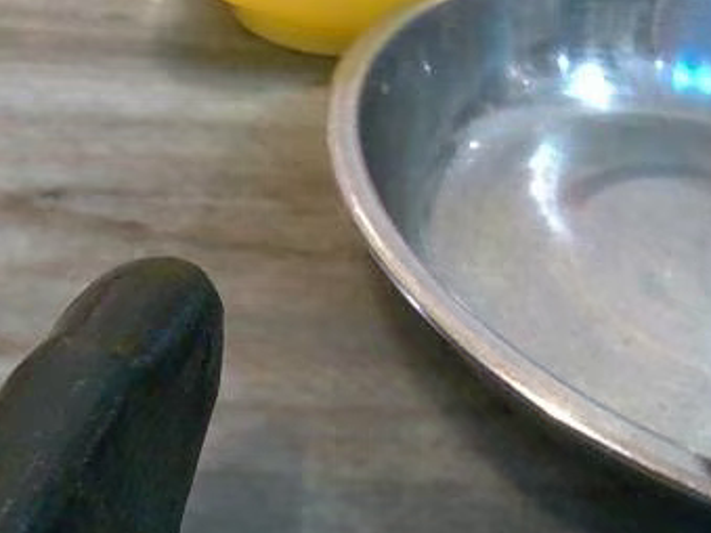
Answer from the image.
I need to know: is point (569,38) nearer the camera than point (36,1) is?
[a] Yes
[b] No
[a] Yes
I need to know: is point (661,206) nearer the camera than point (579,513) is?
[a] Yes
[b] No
[b] No
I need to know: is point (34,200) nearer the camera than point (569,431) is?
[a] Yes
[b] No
[b] No
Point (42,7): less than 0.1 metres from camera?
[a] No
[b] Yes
[a] No
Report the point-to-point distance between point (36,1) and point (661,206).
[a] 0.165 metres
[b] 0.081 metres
[a] 0.165 metres
